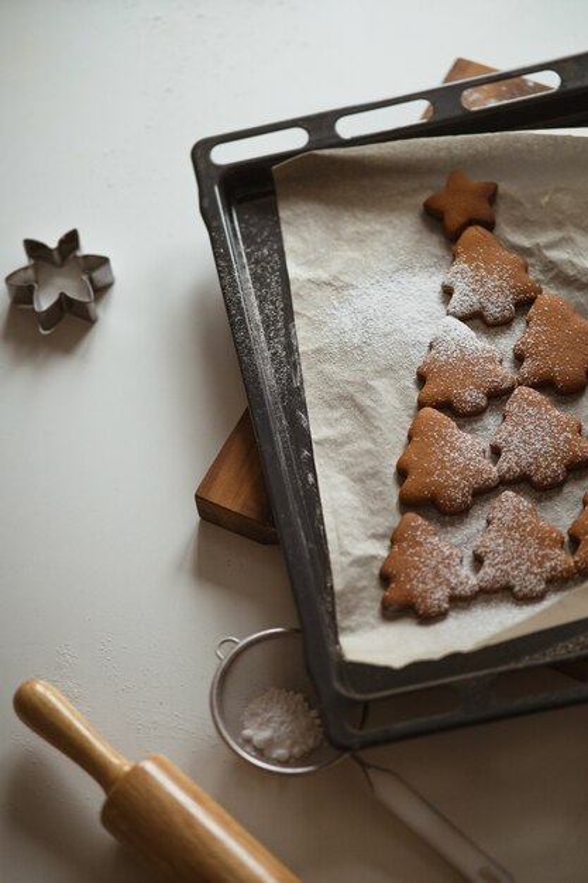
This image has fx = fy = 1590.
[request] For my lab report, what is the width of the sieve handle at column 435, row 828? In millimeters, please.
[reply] 18 mm
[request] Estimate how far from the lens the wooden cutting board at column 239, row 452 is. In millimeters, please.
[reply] 1051 mm
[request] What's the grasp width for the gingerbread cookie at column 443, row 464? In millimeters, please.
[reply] 64 mm
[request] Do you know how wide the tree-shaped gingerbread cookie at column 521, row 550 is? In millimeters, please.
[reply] 56 mm
